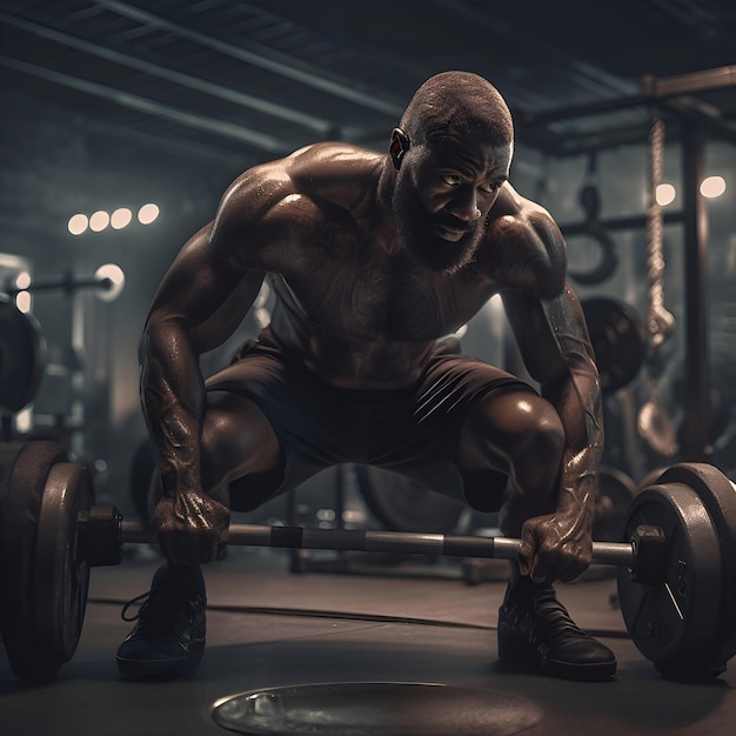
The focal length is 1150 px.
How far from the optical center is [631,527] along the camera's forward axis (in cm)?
252

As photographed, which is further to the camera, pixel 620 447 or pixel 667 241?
pixel 667 241

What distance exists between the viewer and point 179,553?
215 centimetres

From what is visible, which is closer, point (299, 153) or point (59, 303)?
point (299, 153)

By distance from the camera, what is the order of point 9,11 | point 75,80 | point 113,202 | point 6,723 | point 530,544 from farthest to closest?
1. point 113,202
2. point 75,80
3. point 9,11
4. point 530,544
5. point 6,723

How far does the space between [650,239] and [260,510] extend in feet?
10.3

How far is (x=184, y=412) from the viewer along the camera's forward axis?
2.28 metres

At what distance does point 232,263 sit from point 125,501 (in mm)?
6155

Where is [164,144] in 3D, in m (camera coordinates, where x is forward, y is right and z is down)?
(8.13, -1.44, -1.58)

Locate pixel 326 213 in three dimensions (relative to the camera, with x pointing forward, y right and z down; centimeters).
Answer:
(239, -9, -32)

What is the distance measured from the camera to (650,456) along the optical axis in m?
6.00

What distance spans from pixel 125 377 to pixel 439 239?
24.2 feet

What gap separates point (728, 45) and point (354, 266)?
454 cm

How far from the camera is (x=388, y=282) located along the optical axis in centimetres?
243

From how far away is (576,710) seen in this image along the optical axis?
6.54 ft

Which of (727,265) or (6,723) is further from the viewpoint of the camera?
(727,265)

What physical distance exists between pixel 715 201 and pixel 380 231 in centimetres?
592

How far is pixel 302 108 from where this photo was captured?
281 inches

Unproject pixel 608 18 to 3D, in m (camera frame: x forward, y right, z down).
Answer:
(5.81, 1.21, -1.76)

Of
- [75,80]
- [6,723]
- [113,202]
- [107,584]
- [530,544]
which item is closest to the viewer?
[6,723]

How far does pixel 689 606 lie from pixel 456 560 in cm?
344

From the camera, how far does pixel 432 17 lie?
18.8 ft

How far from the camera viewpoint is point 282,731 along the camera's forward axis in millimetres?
1820
